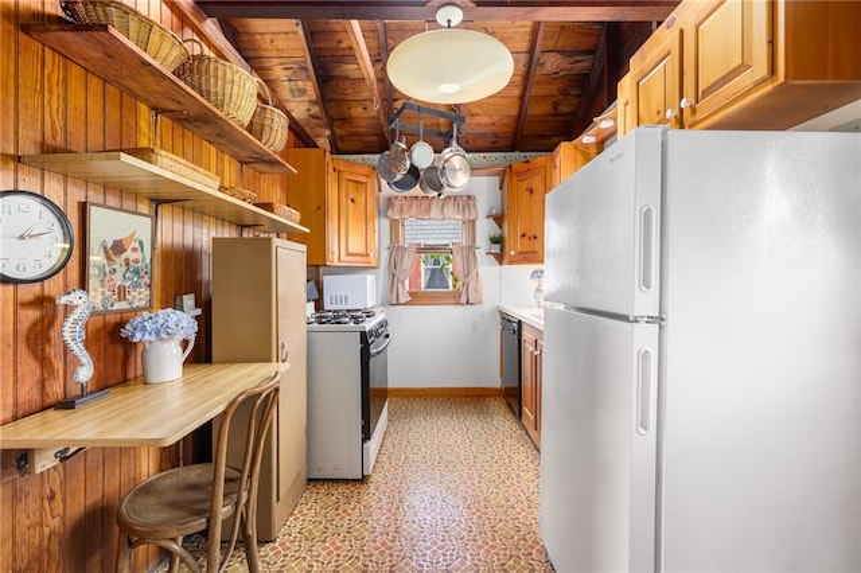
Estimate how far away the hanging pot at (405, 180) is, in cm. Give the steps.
Opposite edges: (393, 191), (419, 171)
Actual size ≈ 28.8 cm
Size in the image = √((419 − 393)² + (191 − 171)²) = 33 px
Focal length ≈ 430 px
Depth = focal length × actual size / size in the image = 430 × 28.8 / 33 = 375.3 cm
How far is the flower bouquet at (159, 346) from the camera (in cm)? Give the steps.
Opposite edges: (120, 333), (197, 333)
Actual size ≈ 30.4 cm
Size in the image = 197 − 120 = 77 px
Depth = focal length × actual size / size in the image = 430 × 30.4 / 77 = 169.8 cm
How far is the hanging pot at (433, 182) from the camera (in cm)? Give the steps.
Opposite edges: (432, 165), (432, 196)
Actual size ≈ 27.5 cm
Size in the image = 196 − 165 = 31 px
Depth = focal length × actual size / size in the image = 430 × 27.5 / 31 = 381.5 cm
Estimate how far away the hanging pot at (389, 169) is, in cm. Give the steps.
Opposite edges: (380, 154), (395, 181)
Actual size ≈ 24.5 cm
Size in the image = √((395 − 380)² + (181 − 154)²) = 31 px
Depth = focal length × actual size / size in the image = 430 × 24.5 / 31 = 339.8 cm
